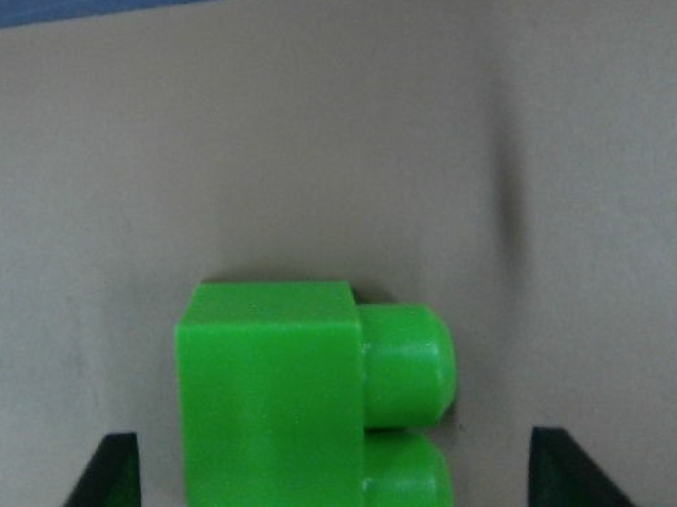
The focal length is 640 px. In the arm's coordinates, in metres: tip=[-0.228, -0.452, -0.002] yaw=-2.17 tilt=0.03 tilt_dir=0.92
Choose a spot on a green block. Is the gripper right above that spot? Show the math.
Green block: at (290, 369)
Where the gripper would land: (330, 445)
Gap right in the picture ≈ -0.008 m
Gap up in the picture ≈ 0.030 m
Picture right, in the arm's axes = (cos(yaw), sin(yaw)) = (cos(-2.17), sin(-2.17)) = (-0.564, -0.826)
Picture up, in the arm's axes = (-sin(yaw), cos(yaw)) = (0.826, -0.564)
Move = gap right × picture right + gap up × picture up = -0.008 × (-0.564, -0.826) + 0.030 × (0.826, -0.564) = (0.029, -0.010) m
Target = tip + move = (-0.228, -0.452) + (0.029, -0.010) = (-0.199, -0.462) m
Length of the move = √(0.029² + (-0.010)²) = 0.031 m
Lined up (within 0.02 m)? 0.031 ≥ 0.02, so no
